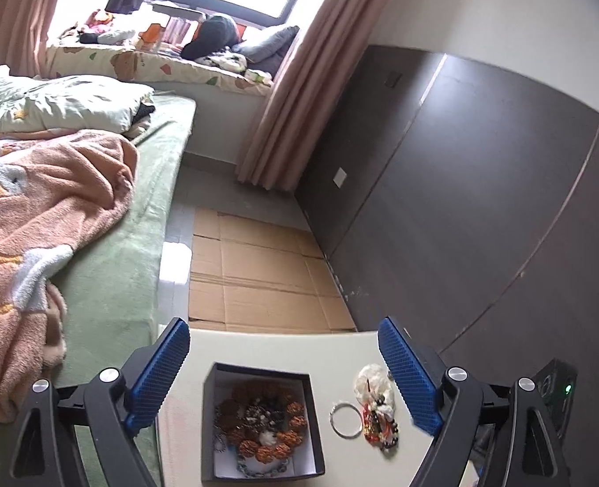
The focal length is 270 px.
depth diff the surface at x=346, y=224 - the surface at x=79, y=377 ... 45.7 inches.
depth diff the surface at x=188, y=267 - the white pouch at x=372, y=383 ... 24.7 inches.
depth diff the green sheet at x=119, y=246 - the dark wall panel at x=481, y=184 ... -14.4 inches.
